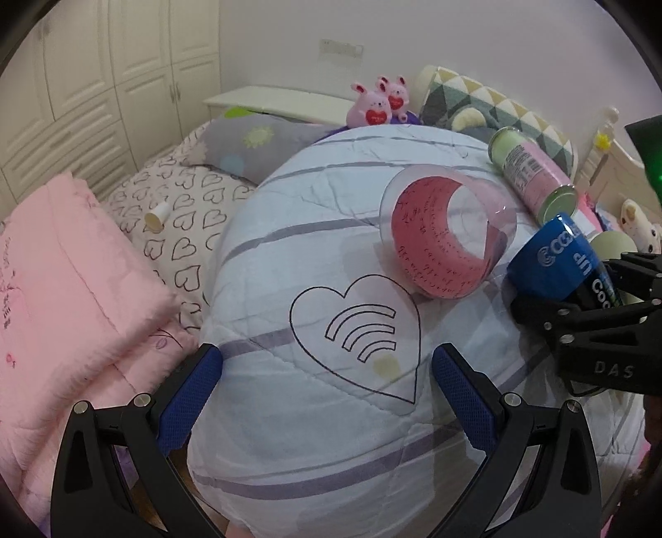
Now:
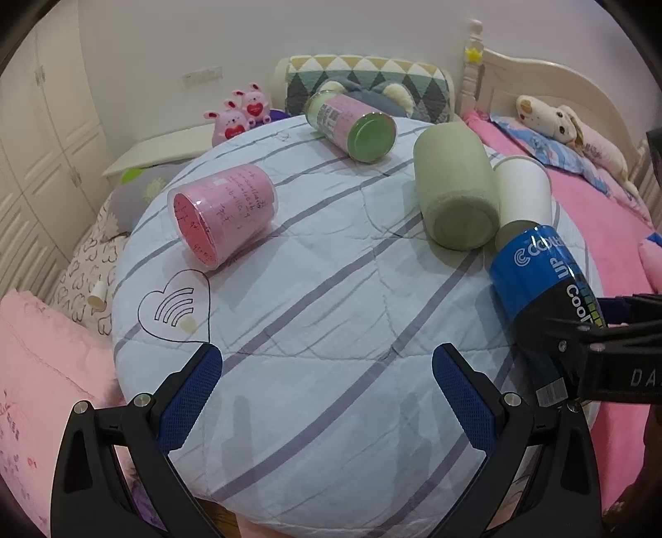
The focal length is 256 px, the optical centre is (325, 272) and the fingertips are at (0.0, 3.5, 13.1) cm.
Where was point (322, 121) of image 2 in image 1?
[516, 162]
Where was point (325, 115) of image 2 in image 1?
[522, 158]
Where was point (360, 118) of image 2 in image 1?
[565, 187]
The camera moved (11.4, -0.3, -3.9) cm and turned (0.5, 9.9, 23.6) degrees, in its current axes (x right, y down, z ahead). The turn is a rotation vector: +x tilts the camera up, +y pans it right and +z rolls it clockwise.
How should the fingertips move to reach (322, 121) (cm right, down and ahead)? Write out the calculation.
In image 1: (516, 162)
Lens distortion: too large to triangulate
Depth ≈ 27.9 cm
Right of the camera ≈ -0.3 cm
Down from the camera ≈ -18.8 cm
Offset = (right, down, depth) − fingertips = (-0.3, -18.8, 27.9) − (0.0, 3.5, 13.1) = (-0.3, -22.3, 14.8) cm
Is that point where the fingertips would close? no
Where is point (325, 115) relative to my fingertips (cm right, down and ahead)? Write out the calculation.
In image 1: (522, 158)
Lens distortion: too large to triangulate
Depth ≈ 27.1 cm
Right of the camera ≈ 0.1 cm
Down from the camera ≈ -19.2 cm
Offset = (right, down, depth) − fingertips = (0.1, -19.2, 27.1) − (0.0, 3.5, 13.1) = (0.1, -22.7, 14.0) cm
Is that point where the fingertips would close? no
